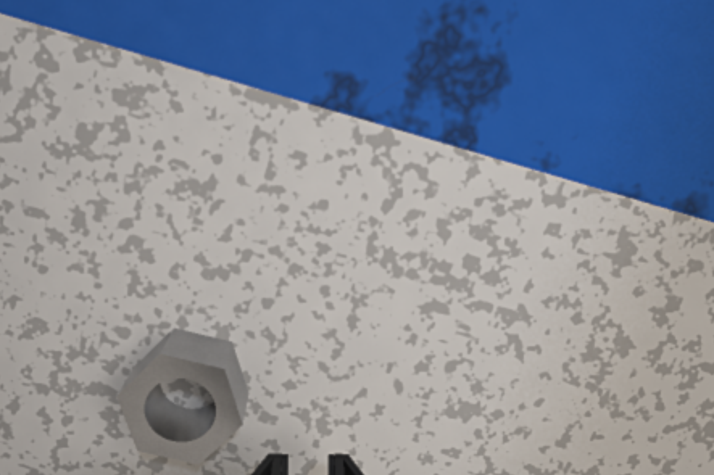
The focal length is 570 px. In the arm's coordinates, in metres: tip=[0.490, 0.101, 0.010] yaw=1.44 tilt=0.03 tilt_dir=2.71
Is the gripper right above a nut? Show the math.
Nut: at (174, 421)
Where the gripper would land: (308, 422)
Gap right in the picture ≈ -0.041 m
Gap up in the picture ≈ 0.007 m
Picture right, in the arm's axes = (cos(yaw), sin(yaw)) = (cos(1.44), sin(1.44)) = (0.130, 0.991)
Picture up, in the arm's axes = (-sin(yaw), cos(yaw)) = (-0.991, 0.130)
Move = gap right × picture right + gap up × picture up = -0.041 × (0.130, 0.991) + 0.007 × (-0.991, 0.130) = (-0.012, -0.040) m
Target = tip + move = (0.490, 0.101) + (-0.012, -0.040) = (0.478, 0.061) m
Distance to move = √((-0.012)² + (-0.040)²) = 0.042 m
Lined up (within 0.02 m)? 0.042 ≥ 0.02, so no
